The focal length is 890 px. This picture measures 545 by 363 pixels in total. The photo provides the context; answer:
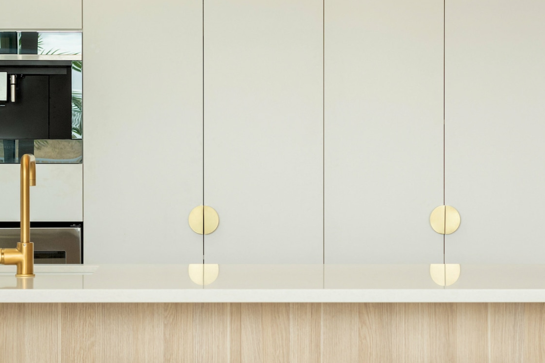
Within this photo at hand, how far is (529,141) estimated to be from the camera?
3461 millimetres

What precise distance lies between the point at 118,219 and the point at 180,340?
1231 mm

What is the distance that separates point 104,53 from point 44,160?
1.55 feet

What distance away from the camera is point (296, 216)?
344 cm

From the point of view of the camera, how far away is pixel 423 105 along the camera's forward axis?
345 cm

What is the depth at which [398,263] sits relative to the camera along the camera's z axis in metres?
3.20

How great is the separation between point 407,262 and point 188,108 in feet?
3.39

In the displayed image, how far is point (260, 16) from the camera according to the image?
3428 mm

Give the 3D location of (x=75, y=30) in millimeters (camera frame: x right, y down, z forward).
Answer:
(-763, -585, 3397)

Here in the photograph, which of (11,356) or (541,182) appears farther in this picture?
(541,182)

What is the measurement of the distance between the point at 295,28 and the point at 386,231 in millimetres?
859

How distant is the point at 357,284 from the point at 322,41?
4.98ft

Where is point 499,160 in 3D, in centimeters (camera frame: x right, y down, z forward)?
(87, -8, 346)

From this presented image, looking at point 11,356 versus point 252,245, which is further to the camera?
point 252,245

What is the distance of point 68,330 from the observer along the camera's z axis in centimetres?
224

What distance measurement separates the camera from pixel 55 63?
3384 millimetres

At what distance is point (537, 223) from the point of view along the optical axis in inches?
136

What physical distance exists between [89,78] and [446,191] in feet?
4.74

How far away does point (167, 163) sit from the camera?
341 cm

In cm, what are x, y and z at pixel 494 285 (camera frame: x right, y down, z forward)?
(53, 25, 213)

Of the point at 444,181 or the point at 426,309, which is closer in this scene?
the point at 426,309
